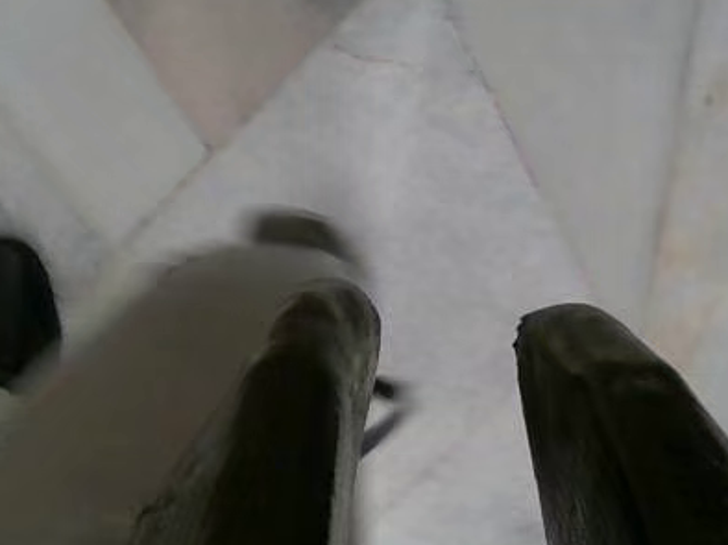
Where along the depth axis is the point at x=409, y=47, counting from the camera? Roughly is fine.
620 mm
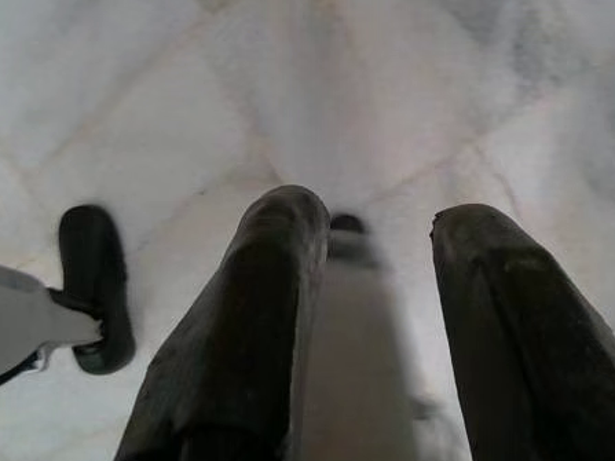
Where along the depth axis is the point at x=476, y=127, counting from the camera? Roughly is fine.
614 mm
